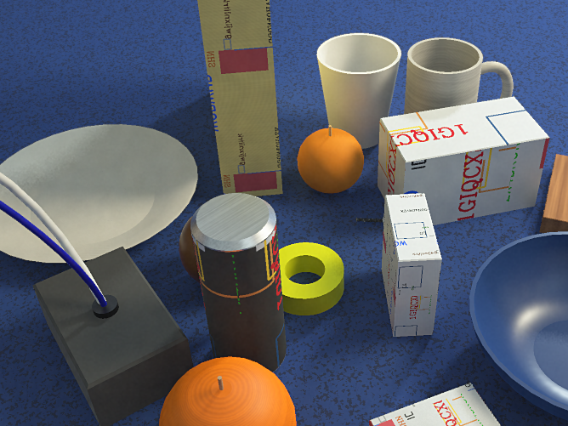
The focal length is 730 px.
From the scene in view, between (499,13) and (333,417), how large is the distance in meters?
0.638

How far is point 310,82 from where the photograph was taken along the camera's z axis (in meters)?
0.825

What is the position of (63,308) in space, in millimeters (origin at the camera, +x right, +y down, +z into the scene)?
(-154, 66, 517)

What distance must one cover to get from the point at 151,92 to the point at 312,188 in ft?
0.865

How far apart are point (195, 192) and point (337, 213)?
0.136 meters

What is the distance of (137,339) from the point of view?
492 mm

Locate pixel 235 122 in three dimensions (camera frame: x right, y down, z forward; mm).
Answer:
(-41, -76, 620)

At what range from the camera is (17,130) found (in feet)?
2.556

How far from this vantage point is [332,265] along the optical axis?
22.66 inches

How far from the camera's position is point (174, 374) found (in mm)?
505

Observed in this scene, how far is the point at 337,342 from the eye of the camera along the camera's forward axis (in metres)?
0.542

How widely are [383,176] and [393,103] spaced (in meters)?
0.159

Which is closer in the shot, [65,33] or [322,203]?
[322,203]

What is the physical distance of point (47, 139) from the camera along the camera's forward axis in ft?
2.364

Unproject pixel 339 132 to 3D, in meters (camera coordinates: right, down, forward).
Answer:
(0.050, -0.072, 0.652)

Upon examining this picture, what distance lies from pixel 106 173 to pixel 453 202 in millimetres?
328

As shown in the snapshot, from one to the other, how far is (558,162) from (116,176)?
0.413 m

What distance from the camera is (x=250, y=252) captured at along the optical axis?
0.437 m

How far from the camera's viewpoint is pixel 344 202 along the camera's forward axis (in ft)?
2.172
